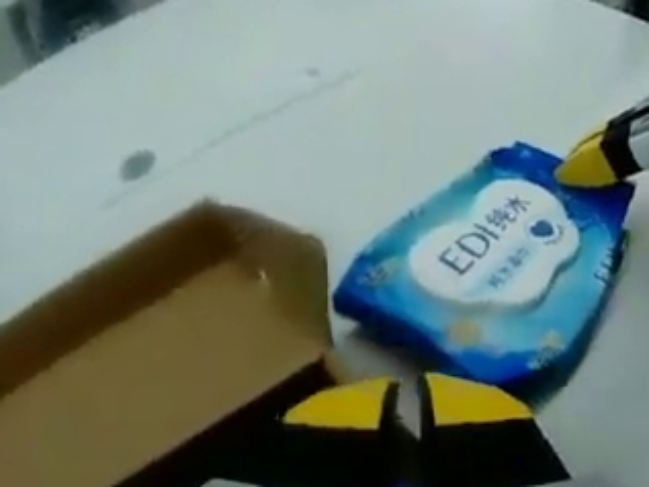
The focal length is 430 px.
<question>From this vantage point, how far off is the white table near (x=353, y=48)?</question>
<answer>479 millimetres</answer>
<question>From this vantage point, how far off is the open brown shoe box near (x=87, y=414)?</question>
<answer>212 millimetres</answer>
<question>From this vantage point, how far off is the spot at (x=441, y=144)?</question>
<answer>340 millimetres</answer>
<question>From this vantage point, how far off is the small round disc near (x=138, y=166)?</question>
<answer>389 millimetres</answer>
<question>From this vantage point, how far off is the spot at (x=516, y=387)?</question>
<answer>204 millimetres</answer>
